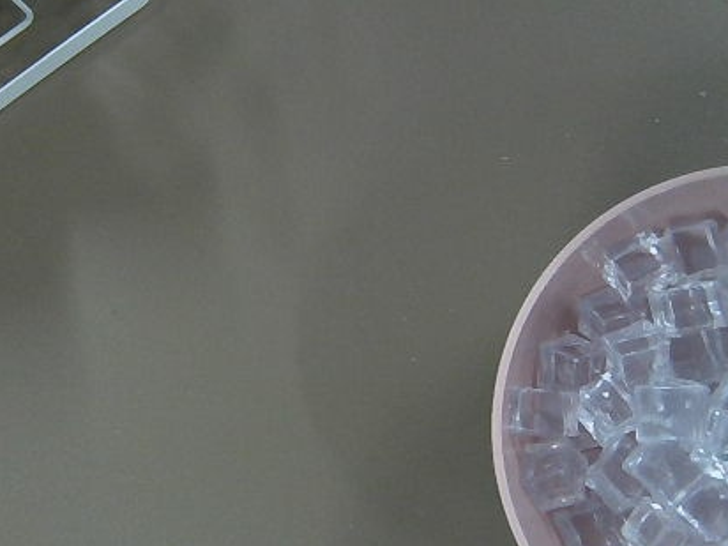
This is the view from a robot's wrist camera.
(1) depth from camera for point (x=119, y=490)
No need to be exact.
Solution: 406 mm
(2) I wonder if point (x=644, y=485) is further away from the camera than point (x=394, y=545).
Solution: no
(3) Say the depth of point (x=218, y=71). No need to be exact.
Solution: 430 mm
